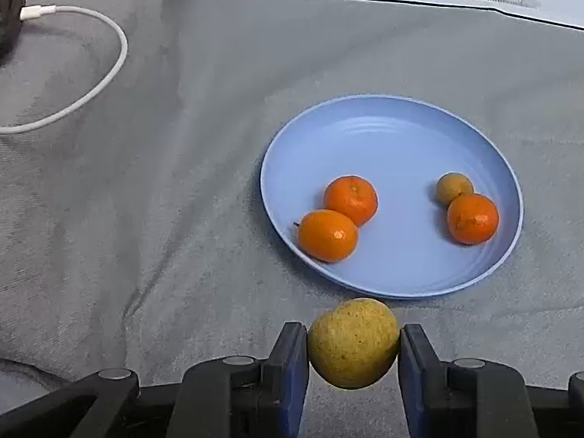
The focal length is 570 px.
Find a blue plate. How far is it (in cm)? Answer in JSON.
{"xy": [297, 148], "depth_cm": 44.6}
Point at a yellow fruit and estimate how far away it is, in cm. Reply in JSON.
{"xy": [355, 343], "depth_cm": 13.5}
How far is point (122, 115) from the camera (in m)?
0.381
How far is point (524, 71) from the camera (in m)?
0.571
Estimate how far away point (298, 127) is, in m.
0.450
